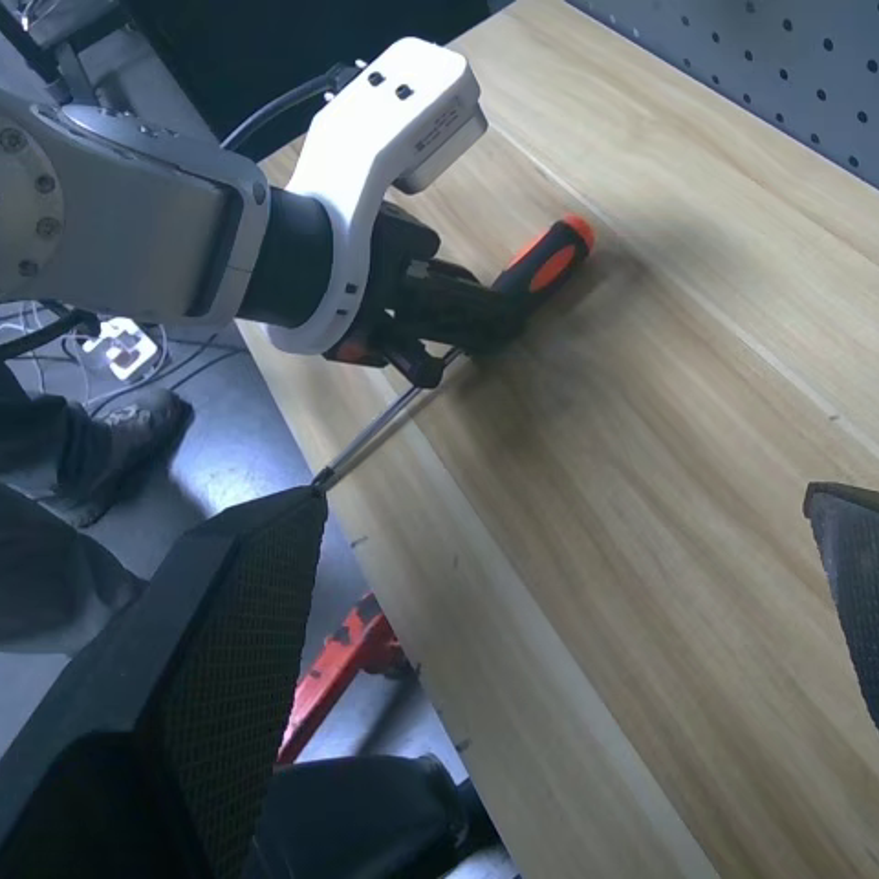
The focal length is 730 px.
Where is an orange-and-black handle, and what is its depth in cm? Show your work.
Position in the image: (541, 270)
Edges: (529, 244), (564, 279)
Size in pixels = sqrt((564 - 529)**2 + (279 - 244)**2) = 49 px
True size ~ 2.5 cm
Depth = focal length * true size / size in pixels = 730 * 2.5 / 49 = 37.2 cm
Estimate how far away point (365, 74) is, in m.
0.287
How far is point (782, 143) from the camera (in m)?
0.383
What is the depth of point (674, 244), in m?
0.366
